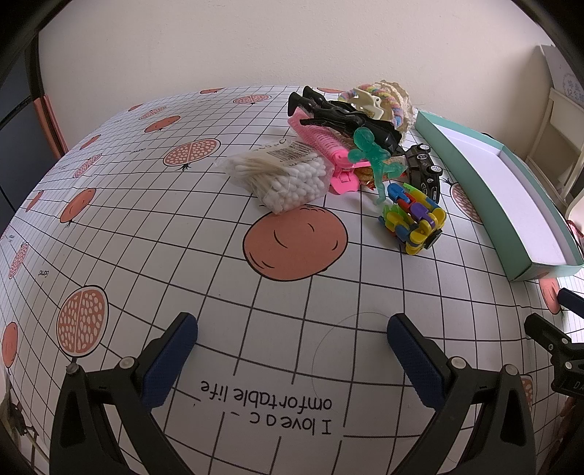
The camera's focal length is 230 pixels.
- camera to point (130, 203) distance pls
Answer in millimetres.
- I'd say 178 millimetres.
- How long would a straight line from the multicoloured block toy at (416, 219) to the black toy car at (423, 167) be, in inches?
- Around 2.8 inches.
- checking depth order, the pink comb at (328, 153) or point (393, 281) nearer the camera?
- Closer: point (393, 281)
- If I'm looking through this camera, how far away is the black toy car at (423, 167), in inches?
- It's 6.4 inches away.
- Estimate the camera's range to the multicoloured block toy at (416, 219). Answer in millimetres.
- Looks like 128 millimetres.
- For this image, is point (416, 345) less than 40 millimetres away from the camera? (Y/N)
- N
